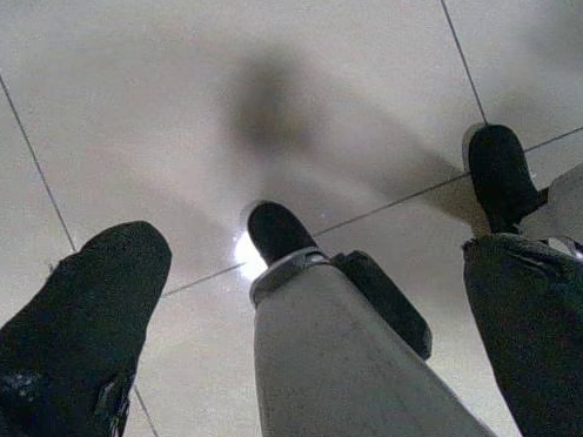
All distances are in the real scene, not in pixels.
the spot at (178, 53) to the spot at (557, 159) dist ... 51.1 cm.
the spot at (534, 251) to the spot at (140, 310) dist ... 7.1 cm.
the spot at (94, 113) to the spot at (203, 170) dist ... 15.5 cm.
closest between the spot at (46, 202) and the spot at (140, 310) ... The spot at (140, 310).
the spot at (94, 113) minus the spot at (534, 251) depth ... 51.3 cm.
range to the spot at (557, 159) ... 63.9 cm.
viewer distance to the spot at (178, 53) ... 59.9 cm.
